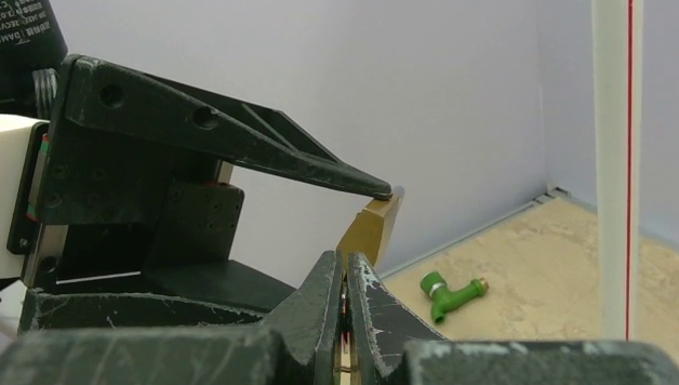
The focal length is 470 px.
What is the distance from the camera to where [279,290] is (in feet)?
0.705

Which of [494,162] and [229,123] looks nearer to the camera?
[229,123]

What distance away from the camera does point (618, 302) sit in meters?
0.338

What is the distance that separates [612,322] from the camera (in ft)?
1.155

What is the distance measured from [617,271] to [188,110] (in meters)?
0.308

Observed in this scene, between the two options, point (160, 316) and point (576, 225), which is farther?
point (576, 225)

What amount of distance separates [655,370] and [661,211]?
33.95 inches

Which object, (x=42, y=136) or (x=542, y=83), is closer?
(x=42, y=136)

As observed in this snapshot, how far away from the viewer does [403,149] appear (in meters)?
0.830

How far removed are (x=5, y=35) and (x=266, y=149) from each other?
126 millimetres

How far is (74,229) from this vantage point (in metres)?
0.186

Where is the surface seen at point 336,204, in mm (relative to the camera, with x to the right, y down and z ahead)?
(-4, 21, 823)

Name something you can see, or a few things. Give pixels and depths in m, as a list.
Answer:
- padlock (373, 226): 0.176 m
- green tap fitting (453, 294): 0.716 m

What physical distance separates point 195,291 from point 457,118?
73.2 centimetres

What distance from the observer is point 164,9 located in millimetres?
630

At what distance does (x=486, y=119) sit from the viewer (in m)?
0.868

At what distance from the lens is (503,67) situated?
842 mm

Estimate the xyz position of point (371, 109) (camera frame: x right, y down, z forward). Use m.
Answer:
(0.054, -0.139, 0.783)
